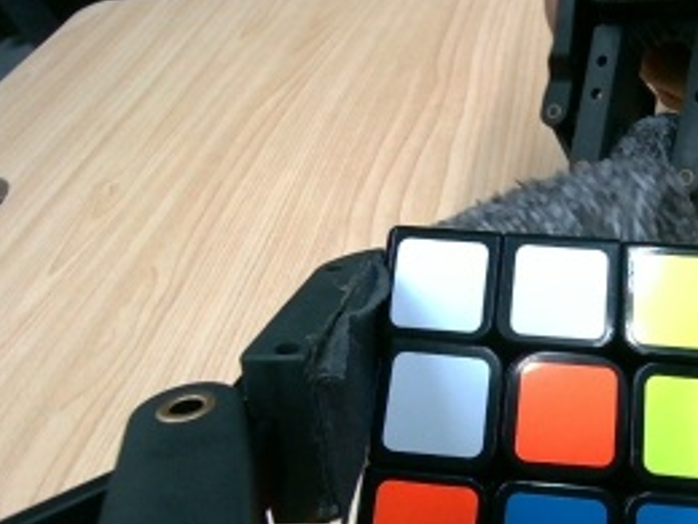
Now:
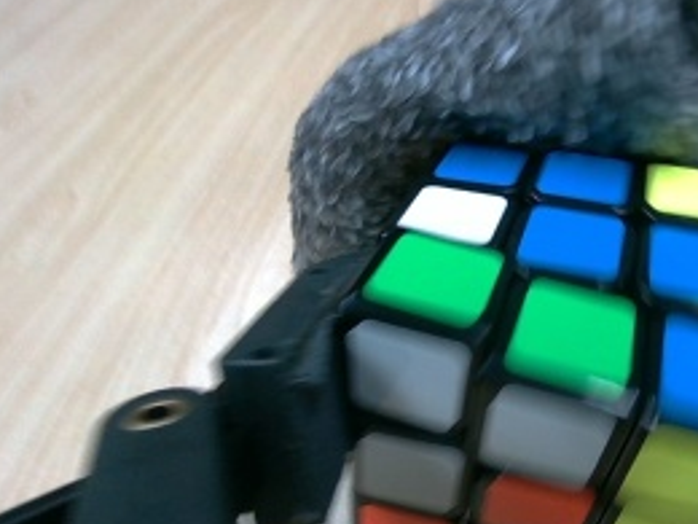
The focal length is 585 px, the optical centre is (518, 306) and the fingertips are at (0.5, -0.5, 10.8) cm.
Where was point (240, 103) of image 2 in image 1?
[286, 173]
